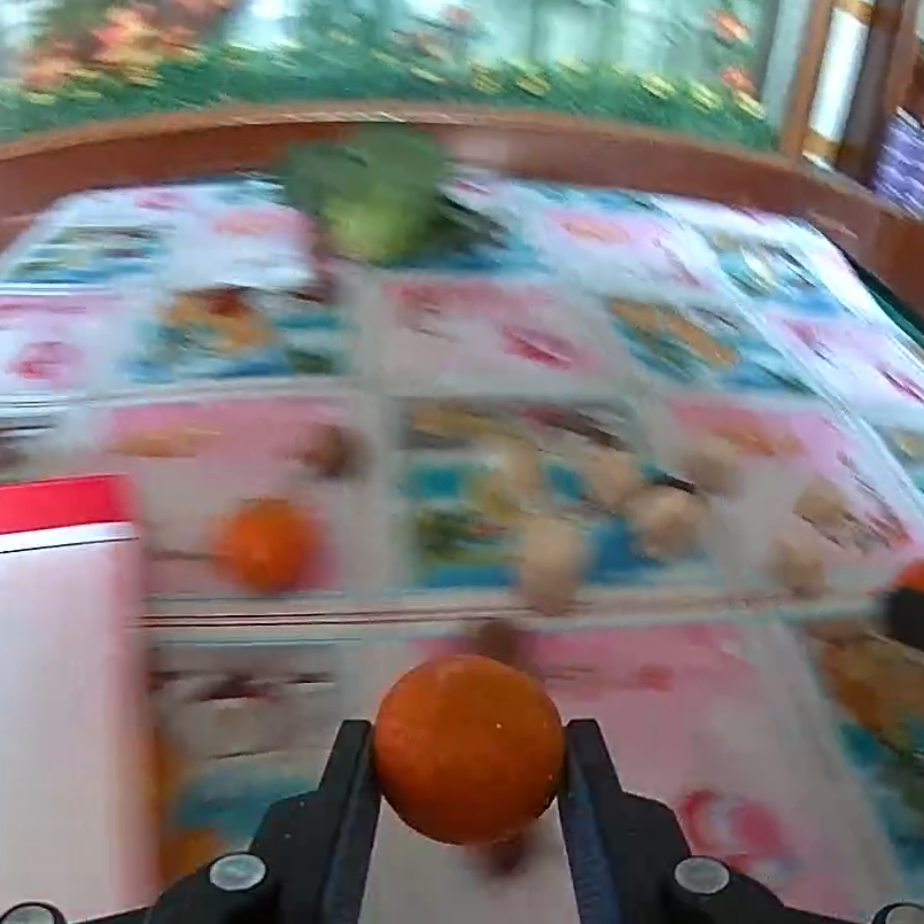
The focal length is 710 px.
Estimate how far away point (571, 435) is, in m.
0.33
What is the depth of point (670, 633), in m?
0.25
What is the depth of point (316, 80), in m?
1.07
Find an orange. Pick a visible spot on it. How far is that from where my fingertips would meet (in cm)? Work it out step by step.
Where the fingertips would meet: at (463, 750), depth ~ 13.1 cm
Orange: at (468, 732), depth ~ 10.2 cm
Forward = object depth - fingertip depth = 10.2 - 13.1 = -2.9 cm
Right of the fingertips ~ 0.1 cm
Down from the fingertips ~ -1.0 cm
Total distance = sqrt(forward**2 + right**2 + down**2) = sqrt((-2.9)**2 + 0.1**2 + (-1.0)**2) = 3.1 cm
